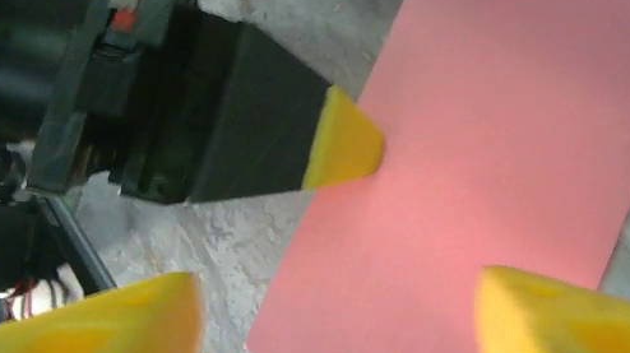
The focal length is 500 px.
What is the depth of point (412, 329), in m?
0.19
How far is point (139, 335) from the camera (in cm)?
6.8
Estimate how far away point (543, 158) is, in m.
0.18
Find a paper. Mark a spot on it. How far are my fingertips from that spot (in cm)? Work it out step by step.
Where the fingertips would meet: at (338, 293), depth ≈ 9.3 cm
Paper: at (537, 52), depth ≈ 18.6 cm
Ahead = object depth − fingertip depth = 18.6 − 9.3 = 9.3 cm
Right of the fingertips ≈ 7.5 cm
Down from the fingertips ≈ -5.5 cm
Straight-line distance = √(ahead² + right² + down²) = √(9.3² + 7.5² + (-5.5)²) = 13.2 cm
